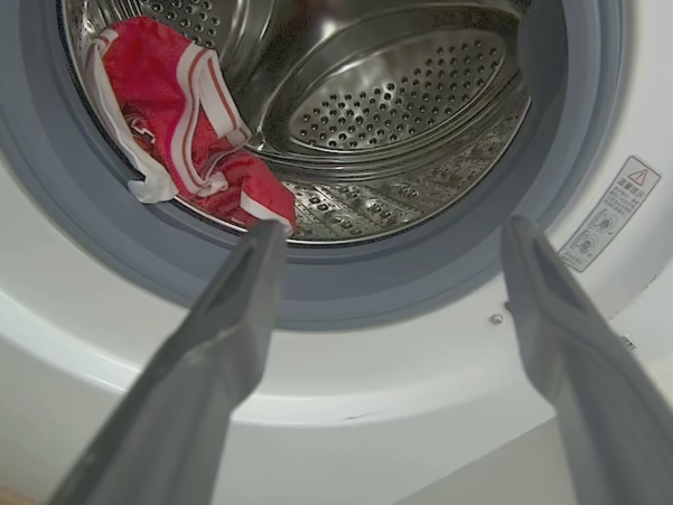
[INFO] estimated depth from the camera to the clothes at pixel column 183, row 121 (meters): 0.44
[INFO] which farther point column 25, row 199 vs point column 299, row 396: point column 299, row 396
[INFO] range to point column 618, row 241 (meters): 0.34
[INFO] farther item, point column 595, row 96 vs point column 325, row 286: point column 325, row 286
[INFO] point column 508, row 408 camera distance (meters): 0.41
